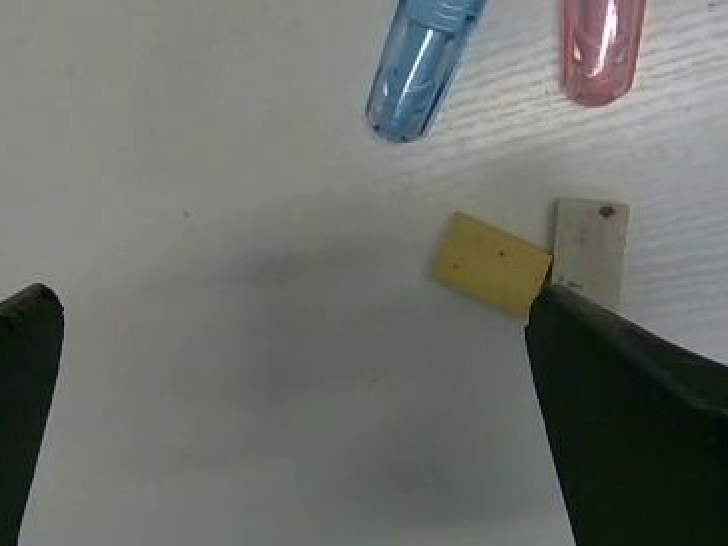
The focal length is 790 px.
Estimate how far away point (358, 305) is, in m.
0.257
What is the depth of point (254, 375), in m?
0.267
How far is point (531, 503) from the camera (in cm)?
24.5
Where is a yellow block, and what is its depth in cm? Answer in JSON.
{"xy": [485, 264], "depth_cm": 23.4}
